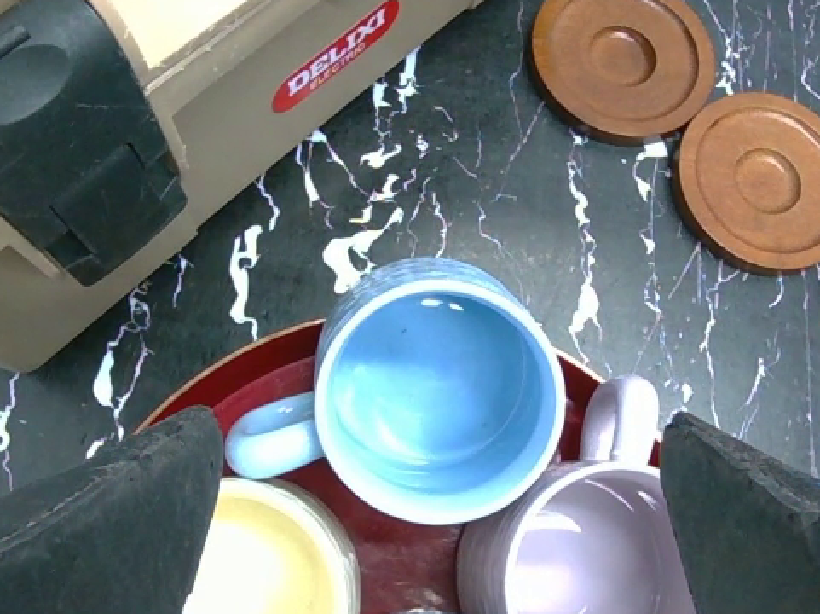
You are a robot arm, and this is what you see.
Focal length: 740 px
Query: Horizontal position check: is the light blue mug @ x=432, y=384 right or left of the mauve mug @ x=587, y=587 in the image?
Result: left
Query: Hey, in this wrist-cam shot, is the mauve mug @ x=587, y=587 down or up from the light blue mug @ x=432, y=384?
Result: down
